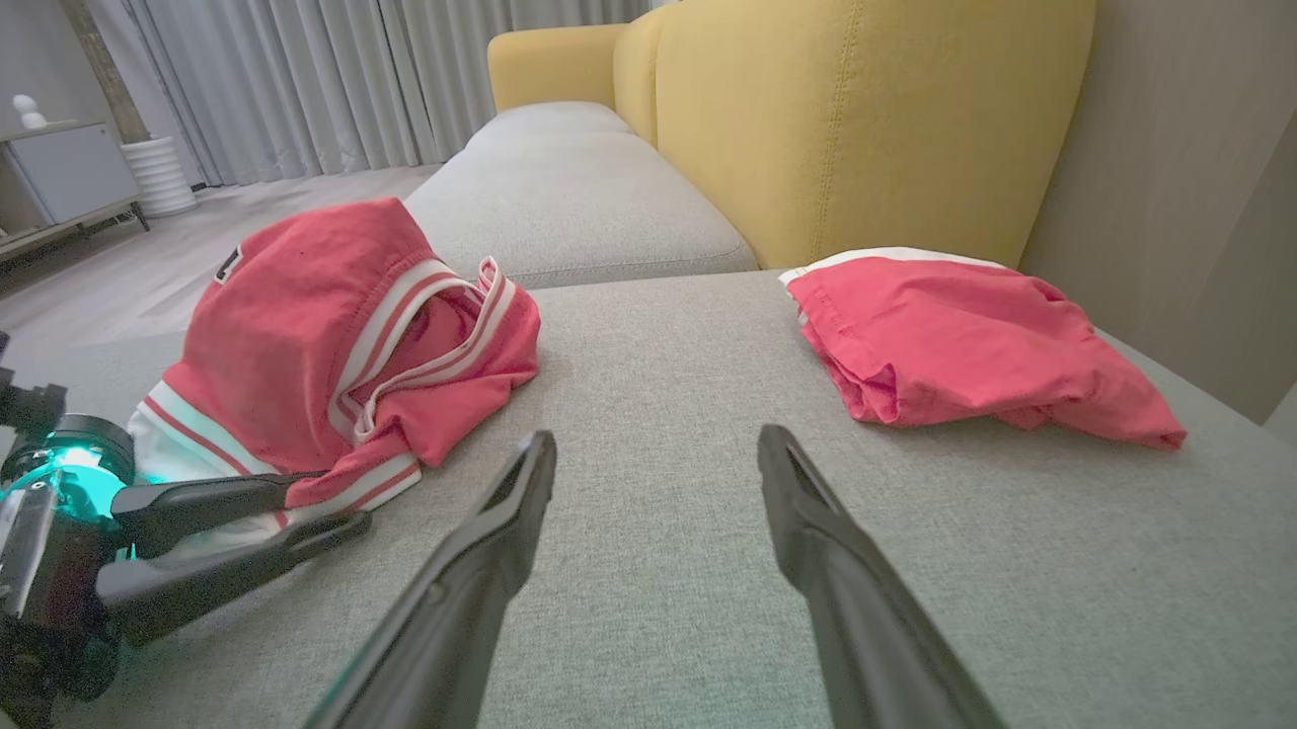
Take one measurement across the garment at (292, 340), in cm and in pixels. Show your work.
True size ≈ 12.6 cm
Edge pixels: (222, 267), (420, 473)
Size in pixels = √((420 - 222)² + (473 - 267)²) = 286 px
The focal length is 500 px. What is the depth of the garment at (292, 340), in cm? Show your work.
Depth = focal length · true size / size in pixels = 500 · 12.6 / 286 = 22.0 cm
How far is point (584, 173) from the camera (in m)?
0.89
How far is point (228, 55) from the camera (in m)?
2.90
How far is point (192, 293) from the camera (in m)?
1.60
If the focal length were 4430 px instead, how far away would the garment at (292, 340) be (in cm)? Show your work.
Depth = focal length · true size / size in pixels = 4430 · 12.6 / 286 = 195.2 cm
